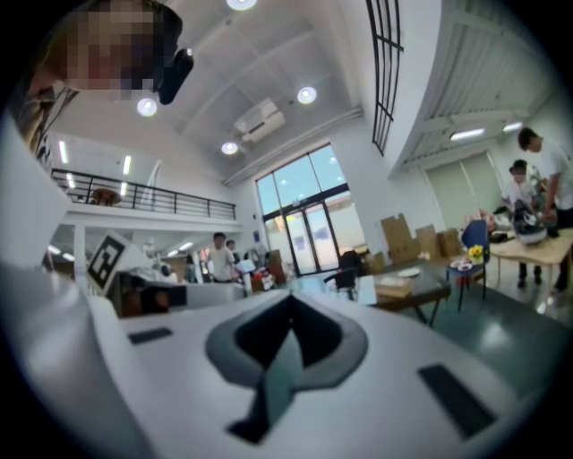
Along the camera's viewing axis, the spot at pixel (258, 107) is 3.23 m out.
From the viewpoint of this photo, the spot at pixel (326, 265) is 4.40 m away.
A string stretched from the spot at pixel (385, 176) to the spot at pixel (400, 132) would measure 1.91 m.
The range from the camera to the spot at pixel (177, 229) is 3.40 m.
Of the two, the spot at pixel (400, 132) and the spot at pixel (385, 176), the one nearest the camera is the spot at pixel (400, 132).
